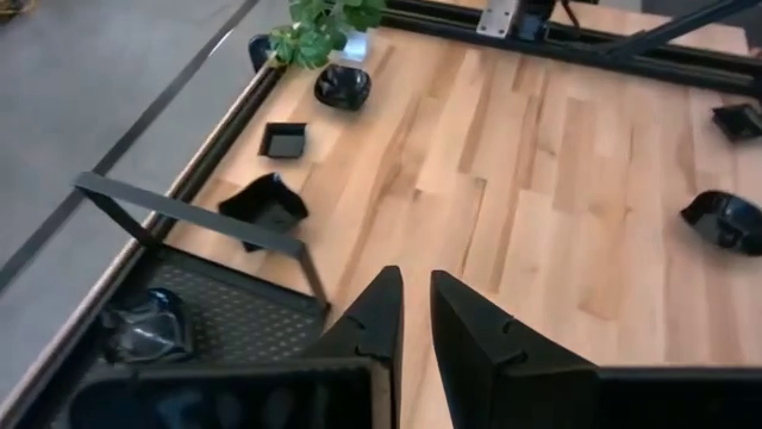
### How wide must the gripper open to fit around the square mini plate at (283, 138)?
6.0 cm.

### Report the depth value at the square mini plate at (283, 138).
55.1 cm.

